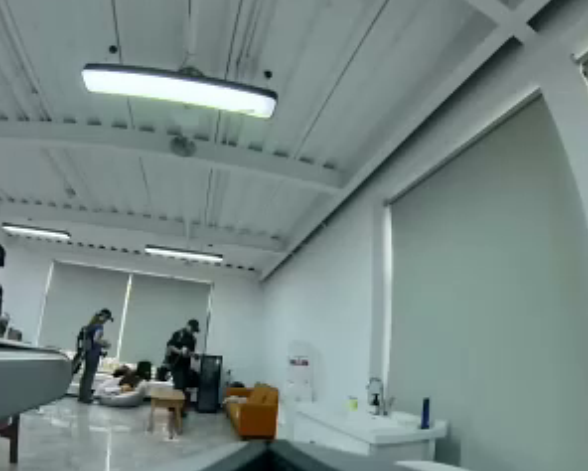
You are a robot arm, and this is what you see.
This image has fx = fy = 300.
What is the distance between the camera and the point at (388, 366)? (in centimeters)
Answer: Estimated at 219.9 cm.
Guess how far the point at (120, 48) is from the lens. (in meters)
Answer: Depth: 1.711 m.
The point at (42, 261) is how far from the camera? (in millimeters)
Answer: 4415 mm.
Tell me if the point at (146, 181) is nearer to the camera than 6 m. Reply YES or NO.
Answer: YES
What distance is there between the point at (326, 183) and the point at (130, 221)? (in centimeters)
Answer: 295.3 cm
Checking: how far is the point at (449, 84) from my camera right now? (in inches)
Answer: Looks like 67.8 in.
